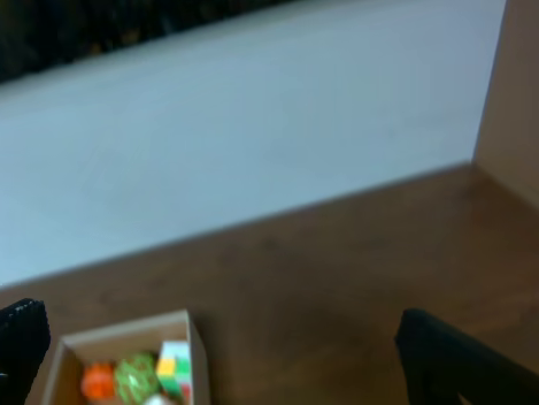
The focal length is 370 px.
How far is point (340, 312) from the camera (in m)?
0.566
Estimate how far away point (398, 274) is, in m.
0.598
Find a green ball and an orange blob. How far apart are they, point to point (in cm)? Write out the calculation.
Green ball: pixel (135, 375), depth ≈ 49.0 cm
Orange blob: pixel (97, 387), depth ≈ 51.4 cm
Gap across the image ≈ 6.4 cm
Depth gap = 51.4 - 49.0 = 2.4 cm
Total distance = sqrt(gap across the image^2 + depth gap^2) = sqrt(6.4^2 + 2.4^2) = 6.8 cm
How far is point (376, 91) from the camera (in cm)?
65.2
